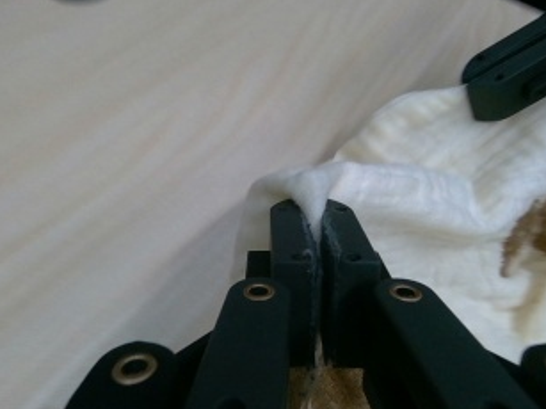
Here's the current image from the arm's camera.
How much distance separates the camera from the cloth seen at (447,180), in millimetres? It's about 164 mm away.
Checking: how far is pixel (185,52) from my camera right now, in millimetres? The camera is 247 mm from pixel (185,52).
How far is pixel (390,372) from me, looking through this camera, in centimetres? Roughly 6.6 cm from the viewpoint.
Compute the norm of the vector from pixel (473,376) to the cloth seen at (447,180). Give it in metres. I'd say 0.126 m.
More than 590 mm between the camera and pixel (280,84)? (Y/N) N
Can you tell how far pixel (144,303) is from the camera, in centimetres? Around 15.7 cm.
